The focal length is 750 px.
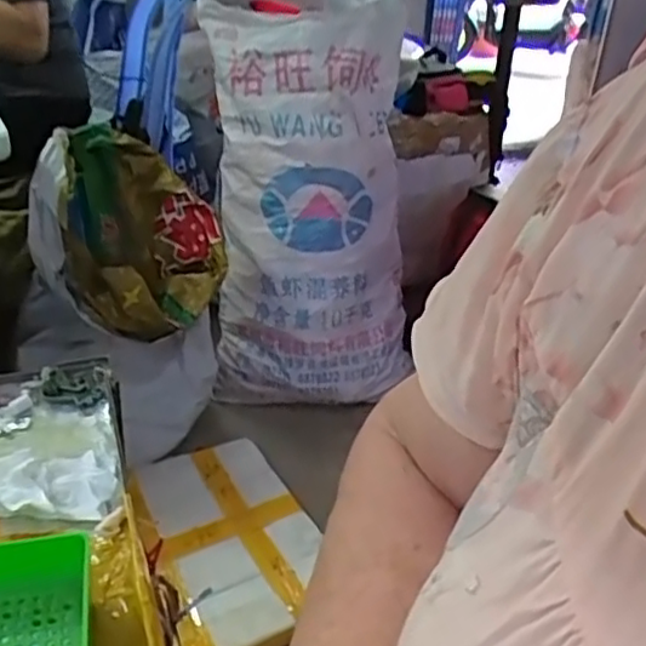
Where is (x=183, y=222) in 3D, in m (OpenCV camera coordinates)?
(-0.250, -0.181, 1.346)

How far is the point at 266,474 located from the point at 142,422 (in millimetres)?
257

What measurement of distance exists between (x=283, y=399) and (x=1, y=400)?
1.153m

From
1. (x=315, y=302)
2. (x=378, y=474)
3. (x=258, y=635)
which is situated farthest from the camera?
(x=315, y=302)

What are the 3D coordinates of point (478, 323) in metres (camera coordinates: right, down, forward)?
(0.057, 0.000, 0.277)

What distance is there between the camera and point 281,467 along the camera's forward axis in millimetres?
1502

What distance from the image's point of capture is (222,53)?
130.8 centimetres

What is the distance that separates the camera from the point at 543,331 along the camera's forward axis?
9.39 inches

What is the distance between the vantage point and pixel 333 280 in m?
1.463

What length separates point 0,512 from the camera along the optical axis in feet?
1.406

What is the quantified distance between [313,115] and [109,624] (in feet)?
3.525

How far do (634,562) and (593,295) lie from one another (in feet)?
0.265

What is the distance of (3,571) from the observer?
0.373 metres

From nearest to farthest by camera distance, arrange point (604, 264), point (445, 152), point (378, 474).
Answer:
point (604, 264)
point (378, 474)
point (445, 152)

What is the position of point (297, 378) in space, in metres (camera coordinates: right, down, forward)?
(-0.053, 0.117, 1.574)

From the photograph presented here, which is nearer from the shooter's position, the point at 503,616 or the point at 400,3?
the point at 503,616

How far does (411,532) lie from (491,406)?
91 millimetres

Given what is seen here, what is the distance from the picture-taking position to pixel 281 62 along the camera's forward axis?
1.311 m

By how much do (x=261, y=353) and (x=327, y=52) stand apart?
61.2cm

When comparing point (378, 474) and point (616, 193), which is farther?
point (378, 474)

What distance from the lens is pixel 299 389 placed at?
160.6 centimetres

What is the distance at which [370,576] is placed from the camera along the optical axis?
1.040 ft

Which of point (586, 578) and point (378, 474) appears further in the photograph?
point (378, 474)
